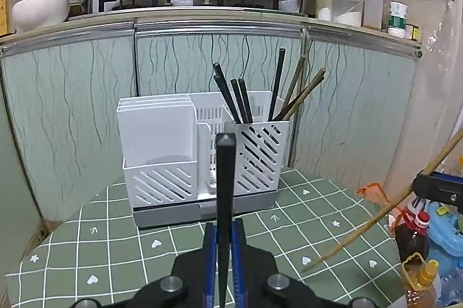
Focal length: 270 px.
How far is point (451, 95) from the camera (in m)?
0.592
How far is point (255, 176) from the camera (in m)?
0.423
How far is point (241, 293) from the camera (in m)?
0.076
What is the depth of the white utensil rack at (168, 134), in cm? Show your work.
Real size ≈ 24.5 cm
Edges: (123, 163), (287, 147)
Size in pixels = sqrt((287 - 123)^2 + (163 - 147)^2) = 165 px
Distance from the camera = focal length * real size / size in pixels = 270 * 24.5 / 165 = 40.1 cm
